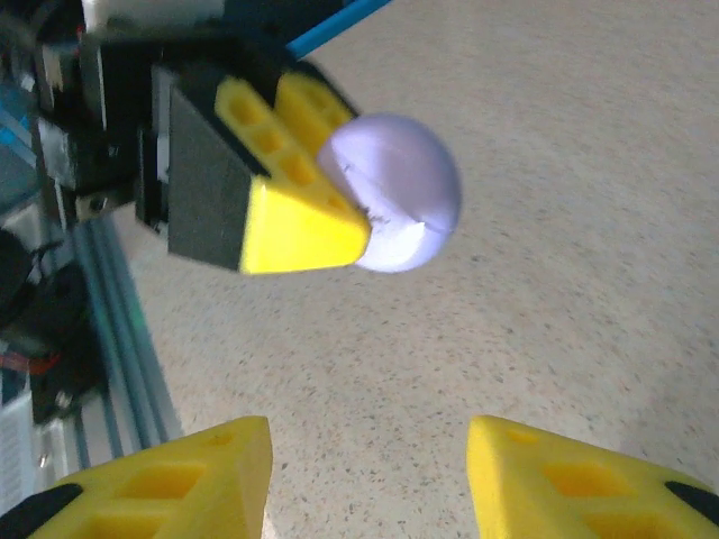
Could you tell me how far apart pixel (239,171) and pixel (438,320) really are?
The estimated distance from pixel (438,320) to pixel (239,171) is 25.7 cm.
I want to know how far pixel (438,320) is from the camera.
In camera coordinates, pixel (438,320) has a depth of 34.8 cm.
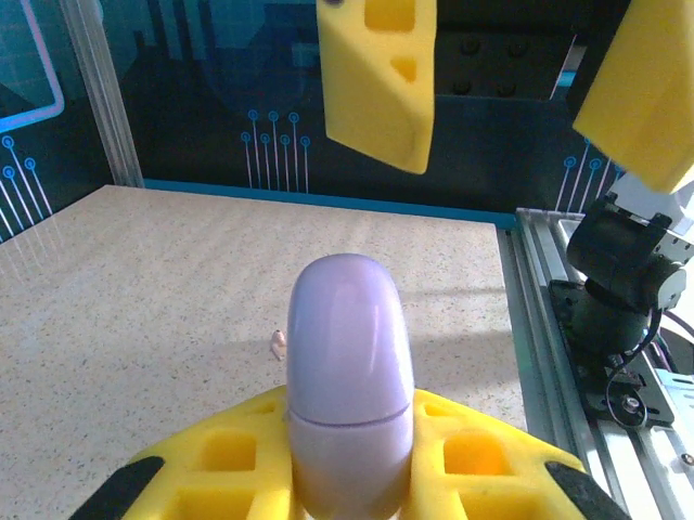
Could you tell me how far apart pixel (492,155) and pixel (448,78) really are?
The estimated distance from pixel (448,78) to pixel (492,155) is 56.2 cm.
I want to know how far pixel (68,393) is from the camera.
In camera coordinates, pixel (68,393) has a depth of 38.1 cm.
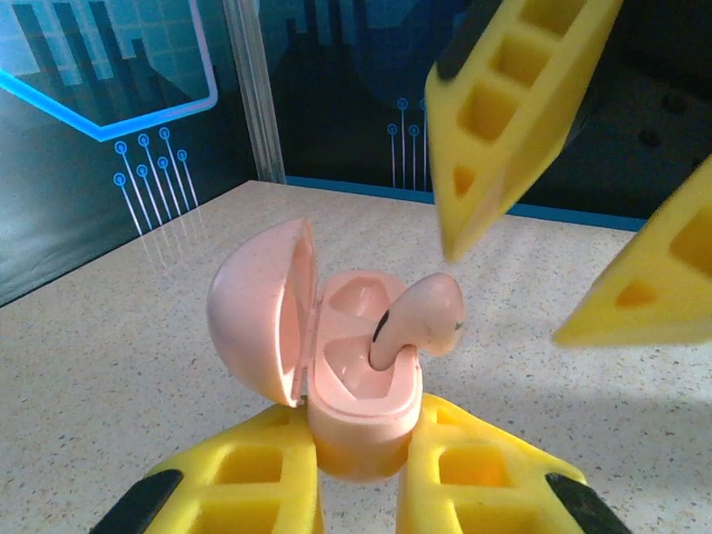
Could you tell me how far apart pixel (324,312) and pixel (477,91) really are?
The estimated distance from pixel (477,91) to pixel (324,312) is 5.6 cm.
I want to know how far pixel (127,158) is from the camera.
In camera coordinates, pixel (127,158) has a depth of 59.8 cm.
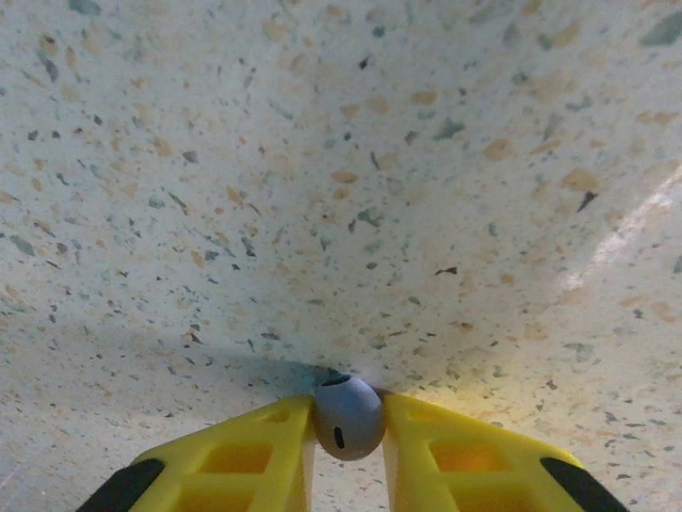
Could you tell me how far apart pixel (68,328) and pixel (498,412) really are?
The estimated distance from pixel (498,412) to pixel (68,328) is 10.1 cm.
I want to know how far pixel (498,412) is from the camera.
In camera coordinates, pixel (498,412) has a depth of 8.5 cm.
